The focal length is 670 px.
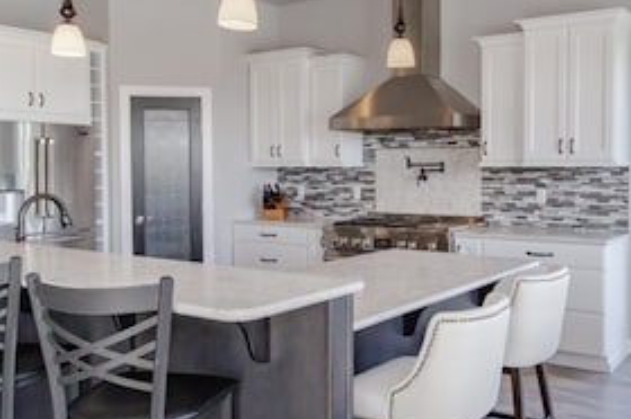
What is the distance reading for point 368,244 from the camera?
511 cm

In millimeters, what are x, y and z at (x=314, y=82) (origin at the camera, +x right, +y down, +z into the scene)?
(21, -1102, 5833)

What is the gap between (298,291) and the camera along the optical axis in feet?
6.29

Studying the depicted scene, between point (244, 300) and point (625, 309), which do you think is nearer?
point (244, 300)

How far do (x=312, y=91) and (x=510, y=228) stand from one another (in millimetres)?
2108

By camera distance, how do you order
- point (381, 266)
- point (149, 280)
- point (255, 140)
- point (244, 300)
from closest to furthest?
point (244, 300)
point (149, 280)
point (381, 266)
point (255, 140)

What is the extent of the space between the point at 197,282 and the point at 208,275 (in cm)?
13

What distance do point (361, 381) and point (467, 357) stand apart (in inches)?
15.3

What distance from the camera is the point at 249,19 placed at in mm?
2671

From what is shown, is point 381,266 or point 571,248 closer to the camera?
point 381,266

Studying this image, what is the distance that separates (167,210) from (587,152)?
11.4ft

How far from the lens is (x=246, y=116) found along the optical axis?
20.4 feet

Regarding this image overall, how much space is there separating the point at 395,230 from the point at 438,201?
2.29 feet

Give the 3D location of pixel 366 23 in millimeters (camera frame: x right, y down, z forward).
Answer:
(461, -1603, 5744)

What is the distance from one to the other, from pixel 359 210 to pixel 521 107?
186cm

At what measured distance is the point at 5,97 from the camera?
5.24 meters

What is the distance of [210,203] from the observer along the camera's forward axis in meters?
6.07

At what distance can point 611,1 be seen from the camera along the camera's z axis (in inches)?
173

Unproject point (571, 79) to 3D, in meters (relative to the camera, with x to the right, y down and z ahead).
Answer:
(1.73, -0.87, 4.30)

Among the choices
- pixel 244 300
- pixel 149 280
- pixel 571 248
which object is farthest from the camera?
pixel 571 248

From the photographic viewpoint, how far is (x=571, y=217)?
4699mm

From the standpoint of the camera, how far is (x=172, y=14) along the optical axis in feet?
19.2
